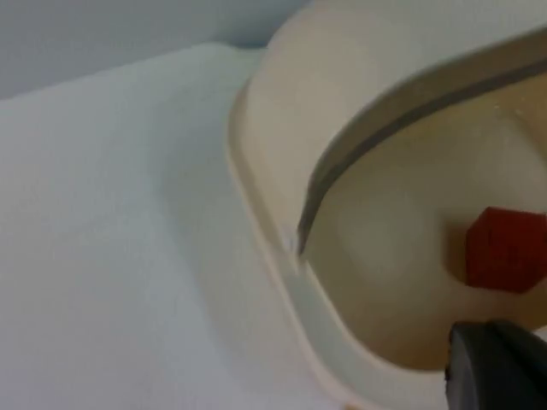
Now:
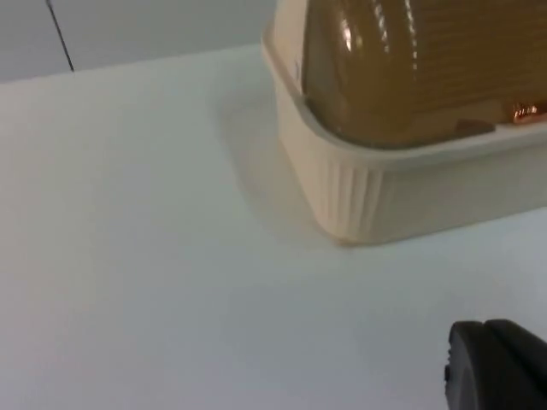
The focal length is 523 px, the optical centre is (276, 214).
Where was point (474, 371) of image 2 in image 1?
on the gripper
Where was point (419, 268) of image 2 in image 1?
out of view
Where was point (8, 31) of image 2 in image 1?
out of view
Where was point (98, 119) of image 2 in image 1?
out of view
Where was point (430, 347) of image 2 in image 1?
out of view
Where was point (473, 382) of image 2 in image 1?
on the gripper
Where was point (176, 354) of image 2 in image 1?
out of view
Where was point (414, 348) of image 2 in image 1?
out of view
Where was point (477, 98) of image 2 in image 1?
out of view
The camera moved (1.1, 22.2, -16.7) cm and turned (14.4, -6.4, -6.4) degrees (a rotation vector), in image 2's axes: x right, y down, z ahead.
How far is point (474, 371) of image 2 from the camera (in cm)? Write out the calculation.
Match in image 1: it moves with the camera, so can't triangulate
Depth ≈ 9.6 cm
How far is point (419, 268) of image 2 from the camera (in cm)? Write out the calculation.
Match in image 1: out of view, so can't triangulate
Depth ≈ 49.1 cm
